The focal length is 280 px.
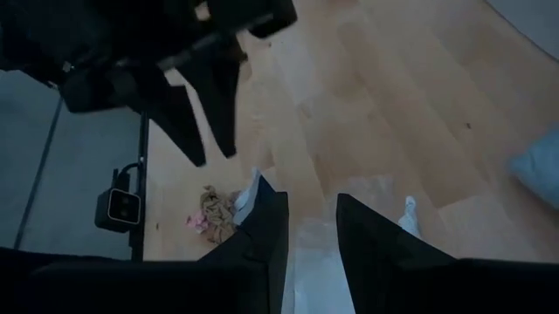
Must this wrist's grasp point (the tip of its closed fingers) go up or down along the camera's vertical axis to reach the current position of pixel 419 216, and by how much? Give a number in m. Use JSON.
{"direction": "down", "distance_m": 0.031}

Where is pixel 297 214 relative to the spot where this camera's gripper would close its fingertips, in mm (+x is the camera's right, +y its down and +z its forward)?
(5, 38, 182)

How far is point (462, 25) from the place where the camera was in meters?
0.300

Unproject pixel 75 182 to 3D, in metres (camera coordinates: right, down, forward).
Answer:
(-1.390, 0.162, 1.898)

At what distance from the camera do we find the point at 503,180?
224mm

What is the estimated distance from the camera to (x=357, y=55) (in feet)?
1.131

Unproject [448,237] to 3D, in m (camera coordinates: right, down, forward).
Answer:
(0.133, 0.063, 0.224)

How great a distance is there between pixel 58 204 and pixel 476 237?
2351 mm

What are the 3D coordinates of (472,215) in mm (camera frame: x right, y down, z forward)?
(151, 45, 224)

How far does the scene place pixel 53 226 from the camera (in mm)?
1788

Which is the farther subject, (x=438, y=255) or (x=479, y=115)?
(x=479, y=115)

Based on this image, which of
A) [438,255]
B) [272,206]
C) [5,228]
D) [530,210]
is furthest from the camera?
[5,228]

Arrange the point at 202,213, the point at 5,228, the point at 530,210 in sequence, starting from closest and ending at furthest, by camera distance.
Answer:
the point at 530,210
the point at 202,213
the point at 5,228

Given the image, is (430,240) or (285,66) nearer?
(430,240)

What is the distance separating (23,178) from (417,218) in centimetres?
299.4

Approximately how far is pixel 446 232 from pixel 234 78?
20.9 cm

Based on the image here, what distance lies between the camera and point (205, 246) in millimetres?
324

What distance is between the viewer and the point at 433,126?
0.877 feet

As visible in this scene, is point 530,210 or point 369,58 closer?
point 530,210

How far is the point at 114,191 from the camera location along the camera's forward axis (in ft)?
1.195

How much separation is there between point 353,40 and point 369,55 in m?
0.036

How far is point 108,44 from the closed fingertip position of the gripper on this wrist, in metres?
0.171

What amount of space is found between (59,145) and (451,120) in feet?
9.035

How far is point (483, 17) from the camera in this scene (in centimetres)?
29.3

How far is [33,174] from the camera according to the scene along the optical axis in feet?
7.268

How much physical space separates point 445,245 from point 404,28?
24.8 cm

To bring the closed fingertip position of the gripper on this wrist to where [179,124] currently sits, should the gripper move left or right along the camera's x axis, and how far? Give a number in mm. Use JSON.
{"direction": "left", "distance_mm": 91}
